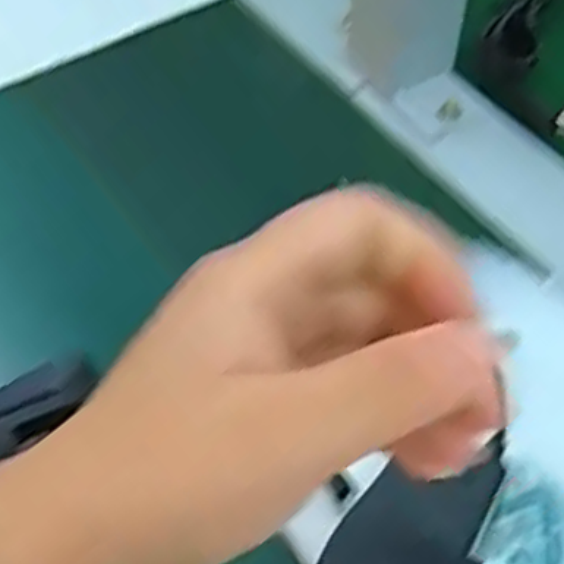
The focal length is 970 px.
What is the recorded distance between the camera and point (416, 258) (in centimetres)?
22.5

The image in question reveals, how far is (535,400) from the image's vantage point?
14.78 inches

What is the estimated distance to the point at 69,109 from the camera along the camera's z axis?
53.3 centimetres

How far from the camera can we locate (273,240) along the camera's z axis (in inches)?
8.56

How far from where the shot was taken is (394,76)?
1.673 ft

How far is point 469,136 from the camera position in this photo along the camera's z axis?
0.492 metres

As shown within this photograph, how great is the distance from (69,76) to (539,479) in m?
0.326

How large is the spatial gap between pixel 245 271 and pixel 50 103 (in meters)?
0.350

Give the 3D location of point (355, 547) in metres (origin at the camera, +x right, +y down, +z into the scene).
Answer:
(0.023, 0.086, 0.313)

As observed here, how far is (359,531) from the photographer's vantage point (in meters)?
0.315

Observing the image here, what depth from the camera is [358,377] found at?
0.201m

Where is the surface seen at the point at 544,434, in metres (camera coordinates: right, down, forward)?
(0.096, 0.057, 0.369)

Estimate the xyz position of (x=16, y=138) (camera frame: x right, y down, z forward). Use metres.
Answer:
(-0.144, -0.078, 0.522)

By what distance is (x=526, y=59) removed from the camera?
0.522 meters

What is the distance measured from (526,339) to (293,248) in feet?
0.652
